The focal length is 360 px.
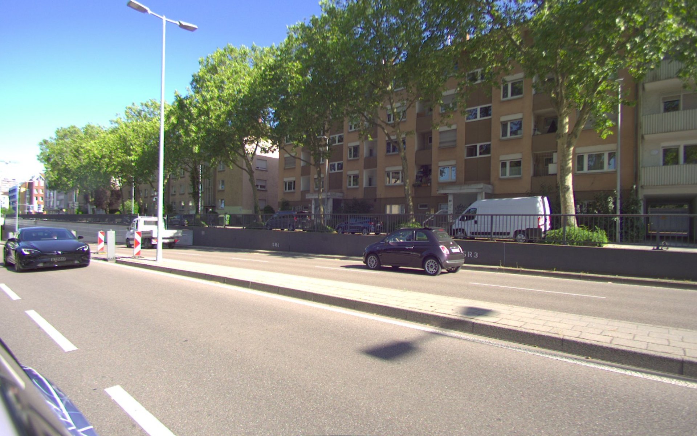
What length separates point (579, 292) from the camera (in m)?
8.33

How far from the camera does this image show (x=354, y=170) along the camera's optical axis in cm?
3545

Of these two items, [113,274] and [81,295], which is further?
[113,274]

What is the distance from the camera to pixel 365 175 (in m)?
35.0

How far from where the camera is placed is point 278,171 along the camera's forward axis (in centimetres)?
5351

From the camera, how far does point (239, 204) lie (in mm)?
49288

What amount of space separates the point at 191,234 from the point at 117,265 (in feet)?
53.6

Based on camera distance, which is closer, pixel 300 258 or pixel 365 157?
pixel 300 258

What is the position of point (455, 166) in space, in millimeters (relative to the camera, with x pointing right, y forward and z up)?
(8849, 28607, 3835)

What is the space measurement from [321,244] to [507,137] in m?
16.1

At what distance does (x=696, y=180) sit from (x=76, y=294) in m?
26.0

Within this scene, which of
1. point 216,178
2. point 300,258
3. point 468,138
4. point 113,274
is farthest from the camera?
point 216,178

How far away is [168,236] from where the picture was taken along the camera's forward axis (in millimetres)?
25414

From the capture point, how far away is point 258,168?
50.9m

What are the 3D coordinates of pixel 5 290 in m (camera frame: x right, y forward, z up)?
(-7.93, 8.52, -1.67)

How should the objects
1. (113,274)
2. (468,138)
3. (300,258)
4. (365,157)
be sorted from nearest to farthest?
(113,274), (300,258), (468,138), (365,157)

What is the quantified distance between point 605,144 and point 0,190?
63466mm

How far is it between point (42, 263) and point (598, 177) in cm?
2795

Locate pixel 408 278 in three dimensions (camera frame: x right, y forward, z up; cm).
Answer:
(193, 1076, -177)

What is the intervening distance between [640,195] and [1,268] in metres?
30.7

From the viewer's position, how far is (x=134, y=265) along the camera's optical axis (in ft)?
40.8

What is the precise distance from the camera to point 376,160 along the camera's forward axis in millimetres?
33771

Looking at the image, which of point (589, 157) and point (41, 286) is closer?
point (41, 286)
